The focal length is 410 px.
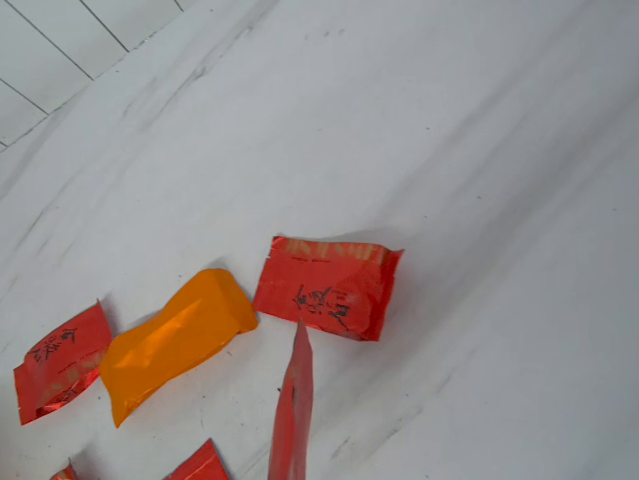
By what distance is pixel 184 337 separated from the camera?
28.5cm

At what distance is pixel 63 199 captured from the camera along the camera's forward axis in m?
0.431

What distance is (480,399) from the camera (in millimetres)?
228

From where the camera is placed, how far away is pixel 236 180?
0.351 metres

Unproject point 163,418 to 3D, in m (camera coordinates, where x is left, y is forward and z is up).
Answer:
(0.118, 0.292, -0.125)

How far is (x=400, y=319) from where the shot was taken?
261 millimetres

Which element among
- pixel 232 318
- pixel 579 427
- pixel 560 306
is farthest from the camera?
pixel 232 318

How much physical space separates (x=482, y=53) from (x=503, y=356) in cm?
19.8

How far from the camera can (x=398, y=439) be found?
0.234 meters

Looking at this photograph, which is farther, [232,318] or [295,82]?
[295,82]

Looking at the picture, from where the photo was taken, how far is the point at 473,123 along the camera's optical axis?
29.4cm

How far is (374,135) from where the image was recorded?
0.319m

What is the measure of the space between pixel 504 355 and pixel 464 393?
0.029 m

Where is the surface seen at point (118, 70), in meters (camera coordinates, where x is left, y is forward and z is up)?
(0.230, 0.477, 0.177)

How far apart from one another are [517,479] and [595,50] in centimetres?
24.6

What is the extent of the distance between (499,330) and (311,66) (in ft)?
0.821

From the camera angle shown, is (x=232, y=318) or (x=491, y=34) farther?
(x=491, y=34)
